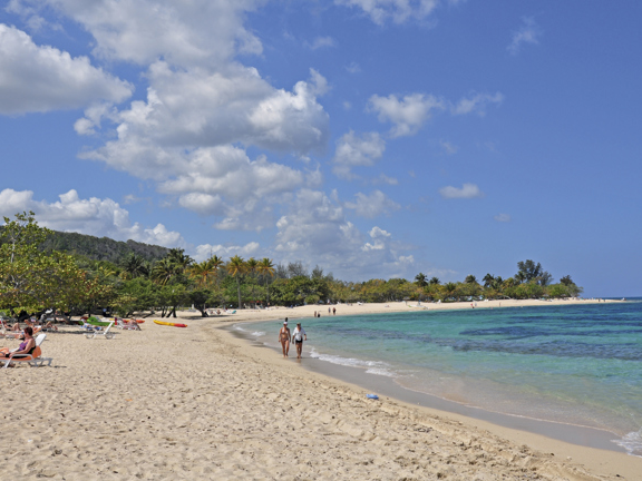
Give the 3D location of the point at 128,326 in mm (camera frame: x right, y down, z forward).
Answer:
(-12945, 5839, 31019)

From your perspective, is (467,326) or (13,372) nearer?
(13,372)

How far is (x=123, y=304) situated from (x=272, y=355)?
24.6 m

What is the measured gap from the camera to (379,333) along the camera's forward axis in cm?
3529

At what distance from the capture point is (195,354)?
1827 cm

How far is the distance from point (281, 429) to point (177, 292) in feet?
164

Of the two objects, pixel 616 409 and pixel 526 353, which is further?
pixel 526 353

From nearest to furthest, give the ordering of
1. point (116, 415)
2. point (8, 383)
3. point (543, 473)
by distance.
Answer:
1. point (543, 473)
2. point (116, 415)
3. point (8, 383)

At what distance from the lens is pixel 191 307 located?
73356mm

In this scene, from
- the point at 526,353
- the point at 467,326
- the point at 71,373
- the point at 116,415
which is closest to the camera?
the point at 116,415

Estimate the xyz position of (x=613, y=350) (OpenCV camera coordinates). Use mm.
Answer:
(14901, 5603, 23159)

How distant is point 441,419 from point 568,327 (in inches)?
1516

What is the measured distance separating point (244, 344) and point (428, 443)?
20.3 m

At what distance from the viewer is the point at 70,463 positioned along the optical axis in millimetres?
4935

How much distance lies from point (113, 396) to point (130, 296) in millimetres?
36447

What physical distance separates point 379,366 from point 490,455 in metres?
10.7

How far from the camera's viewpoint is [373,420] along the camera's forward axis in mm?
7980

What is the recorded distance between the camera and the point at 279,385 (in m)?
11.0

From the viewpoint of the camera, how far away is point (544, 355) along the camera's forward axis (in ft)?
67.3

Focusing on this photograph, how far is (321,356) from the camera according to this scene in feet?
65.7

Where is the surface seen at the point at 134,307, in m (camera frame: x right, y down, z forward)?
(-19.35, 7.02, 47.75)

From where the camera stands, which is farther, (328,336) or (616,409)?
(328,336)

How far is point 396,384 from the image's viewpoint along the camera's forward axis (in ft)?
43.5
